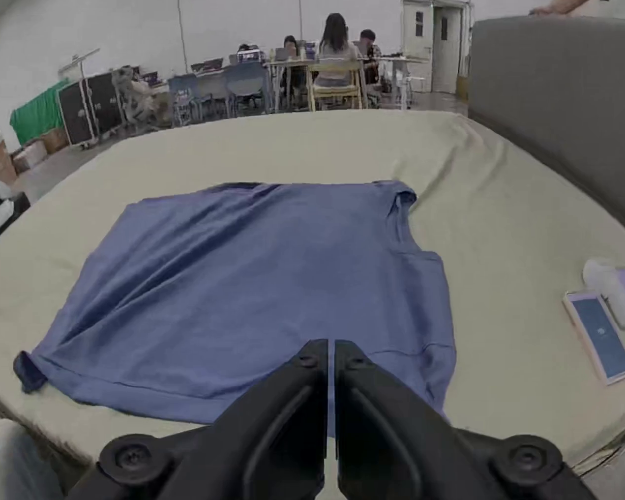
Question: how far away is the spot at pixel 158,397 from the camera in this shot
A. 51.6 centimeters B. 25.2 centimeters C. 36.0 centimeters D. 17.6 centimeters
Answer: B

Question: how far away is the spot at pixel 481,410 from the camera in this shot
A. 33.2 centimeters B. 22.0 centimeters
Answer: B

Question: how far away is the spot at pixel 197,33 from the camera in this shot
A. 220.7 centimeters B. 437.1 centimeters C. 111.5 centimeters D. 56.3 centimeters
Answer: B

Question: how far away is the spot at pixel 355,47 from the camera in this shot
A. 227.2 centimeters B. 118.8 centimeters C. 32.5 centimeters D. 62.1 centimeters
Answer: A

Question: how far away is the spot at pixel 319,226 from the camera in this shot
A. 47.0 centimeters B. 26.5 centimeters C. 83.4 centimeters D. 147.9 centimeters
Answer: A

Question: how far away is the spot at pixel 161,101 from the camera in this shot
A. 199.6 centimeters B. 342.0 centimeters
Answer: B

